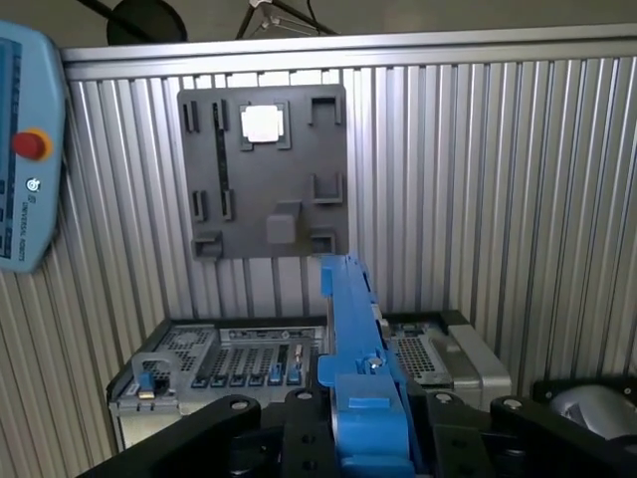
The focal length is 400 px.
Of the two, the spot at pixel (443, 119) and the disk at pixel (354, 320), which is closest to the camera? disk at pixel (354, 320)
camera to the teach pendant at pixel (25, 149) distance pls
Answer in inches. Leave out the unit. 17.3
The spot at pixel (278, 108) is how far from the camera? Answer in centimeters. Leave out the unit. 48.2
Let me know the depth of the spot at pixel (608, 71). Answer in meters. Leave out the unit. 0.486
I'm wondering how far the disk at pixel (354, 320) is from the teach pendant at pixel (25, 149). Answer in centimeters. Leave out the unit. 45.8
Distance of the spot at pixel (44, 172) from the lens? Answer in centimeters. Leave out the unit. 45.8
